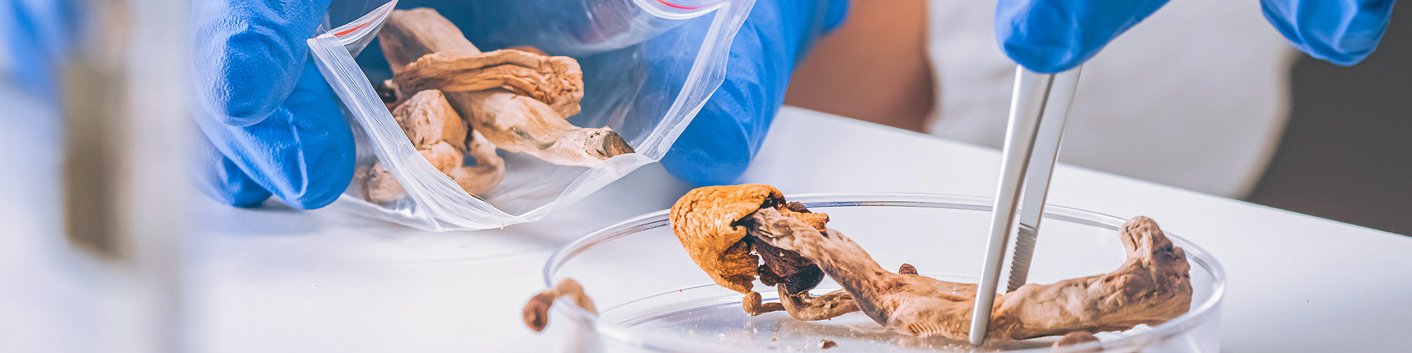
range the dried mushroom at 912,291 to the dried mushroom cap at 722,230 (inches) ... 1.2
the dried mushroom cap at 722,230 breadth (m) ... 0.015
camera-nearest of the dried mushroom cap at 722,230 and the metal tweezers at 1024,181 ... metal tweezers
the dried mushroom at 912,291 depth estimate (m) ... 0.141
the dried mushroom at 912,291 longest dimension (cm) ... 7.6
